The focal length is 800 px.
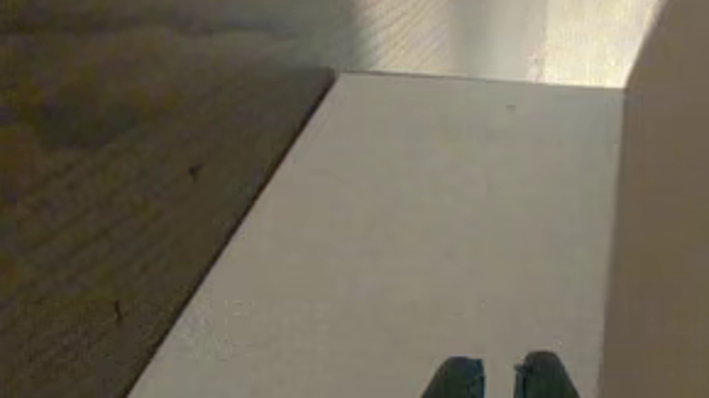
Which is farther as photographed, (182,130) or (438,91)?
(438,91)

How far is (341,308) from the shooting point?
187mm

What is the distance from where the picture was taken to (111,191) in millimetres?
169

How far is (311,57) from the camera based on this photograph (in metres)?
0.26

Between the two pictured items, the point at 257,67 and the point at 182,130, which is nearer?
the point at 182,130

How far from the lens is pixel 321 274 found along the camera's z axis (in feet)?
0.65

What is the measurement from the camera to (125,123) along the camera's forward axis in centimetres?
17.2

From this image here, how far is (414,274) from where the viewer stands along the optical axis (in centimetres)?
19.0

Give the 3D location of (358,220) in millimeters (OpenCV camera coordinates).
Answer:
(2, 5, 212)

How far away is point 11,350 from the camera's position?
0.15m

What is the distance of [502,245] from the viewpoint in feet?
0.62

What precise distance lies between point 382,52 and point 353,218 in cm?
13.4

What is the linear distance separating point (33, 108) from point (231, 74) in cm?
7.0

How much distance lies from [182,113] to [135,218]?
0.090 ft

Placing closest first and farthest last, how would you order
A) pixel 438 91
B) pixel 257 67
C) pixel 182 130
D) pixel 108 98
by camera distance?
pixel 108 98 → pixel 182 130 → pixel 257 67 → pixel 438 91

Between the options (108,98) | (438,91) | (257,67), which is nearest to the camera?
(108,98)

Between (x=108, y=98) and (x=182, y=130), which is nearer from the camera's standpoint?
(x=108, y=98)

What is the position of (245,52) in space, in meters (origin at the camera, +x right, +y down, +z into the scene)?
(-0.028, -0.039, 0.216)

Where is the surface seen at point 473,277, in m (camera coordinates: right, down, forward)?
(0.028, 0.018, 0.184)

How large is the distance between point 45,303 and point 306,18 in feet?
0.42

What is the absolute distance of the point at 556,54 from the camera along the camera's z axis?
1.00 meters

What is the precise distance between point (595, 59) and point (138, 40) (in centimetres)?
90.2

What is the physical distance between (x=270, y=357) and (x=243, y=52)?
81 mm
